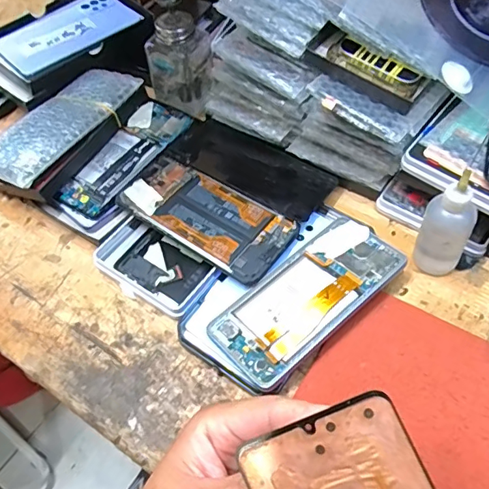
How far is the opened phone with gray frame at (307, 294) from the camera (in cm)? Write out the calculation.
Opposite edges: (234, 365), (374, 233)
Physical size across the view ≈ 14.9 cm
Apparent size = √((374 − 234)² + (365 − 233)²) = 192 px
Focal length ≈ 490 px
Depth = focal length × physical size ÷ apparent size = 490 × 14.9 ÷ 192 = 38.0 cm
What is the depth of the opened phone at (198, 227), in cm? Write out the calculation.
Opposite edges: (141, 172), (277, 259)
Physical size across the view ≈ 14.3 cm
Apparent size = √((277 − 141)² + (259 − 172)²) = 161 px
Depth = focal length × physical size ÷ apparent size = 490 × 14.3 ÷ 161 = 43.5 cm
